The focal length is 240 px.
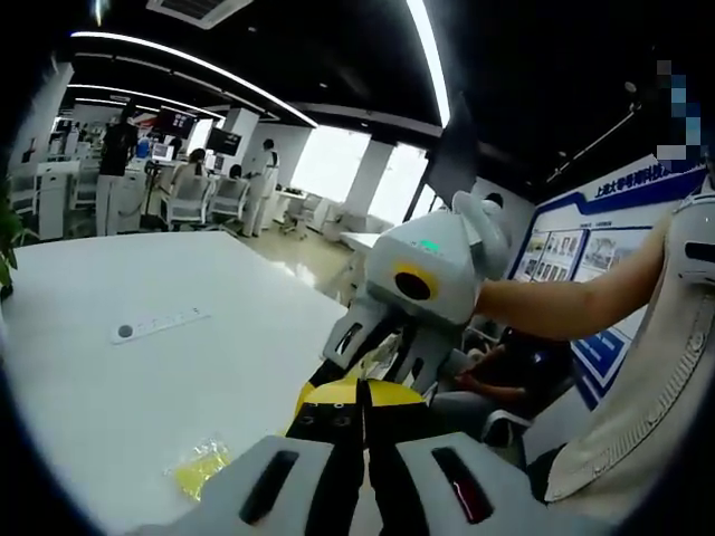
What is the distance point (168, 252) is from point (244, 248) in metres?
0.400

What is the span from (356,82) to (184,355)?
159.40 inches

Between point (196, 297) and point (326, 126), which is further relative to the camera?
point (326, 126)

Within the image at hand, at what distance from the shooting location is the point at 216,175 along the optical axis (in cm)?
264.9

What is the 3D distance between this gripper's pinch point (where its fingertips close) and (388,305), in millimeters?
55

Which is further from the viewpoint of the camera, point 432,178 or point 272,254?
point 272,254

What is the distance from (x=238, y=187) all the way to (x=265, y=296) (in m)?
2.757

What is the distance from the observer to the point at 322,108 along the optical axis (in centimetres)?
423.0

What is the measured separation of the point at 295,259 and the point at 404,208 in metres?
2.637

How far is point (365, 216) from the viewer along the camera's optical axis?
16.330 ft

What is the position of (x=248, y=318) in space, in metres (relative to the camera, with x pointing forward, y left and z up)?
(0.587, 0.312, -0.140)

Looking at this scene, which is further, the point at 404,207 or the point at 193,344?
the point at 404,207

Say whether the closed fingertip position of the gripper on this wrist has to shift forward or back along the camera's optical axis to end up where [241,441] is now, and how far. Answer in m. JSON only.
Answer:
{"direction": "forward", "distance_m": 0.143}

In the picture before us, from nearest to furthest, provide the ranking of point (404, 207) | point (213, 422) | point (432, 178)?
point (213, 422)
point (432, 178)
point (404, 207)

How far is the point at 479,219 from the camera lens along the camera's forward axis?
0.423ft

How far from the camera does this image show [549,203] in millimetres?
3034

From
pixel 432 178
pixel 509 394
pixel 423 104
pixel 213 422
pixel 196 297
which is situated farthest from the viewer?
pixel 423 104

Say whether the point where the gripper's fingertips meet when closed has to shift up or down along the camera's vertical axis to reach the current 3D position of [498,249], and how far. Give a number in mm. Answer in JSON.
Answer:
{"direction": "up", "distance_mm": 61}

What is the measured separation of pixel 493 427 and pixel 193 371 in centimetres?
106.1

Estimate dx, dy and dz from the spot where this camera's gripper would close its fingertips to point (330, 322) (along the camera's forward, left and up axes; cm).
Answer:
(62.0, 10.1, -12.4)

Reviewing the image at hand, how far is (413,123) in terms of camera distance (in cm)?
363.2

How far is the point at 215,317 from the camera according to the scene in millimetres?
521

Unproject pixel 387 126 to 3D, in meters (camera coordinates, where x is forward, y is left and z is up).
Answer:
(4.246, -0.516, 2.914)

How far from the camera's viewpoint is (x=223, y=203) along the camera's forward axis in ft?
9.087

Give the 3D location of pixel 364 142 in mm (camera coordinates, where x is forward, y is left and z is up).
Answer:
(5056, -63, 2977)

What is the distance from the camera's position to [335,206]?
5.189 m

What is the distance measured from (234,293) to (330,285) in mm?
2504
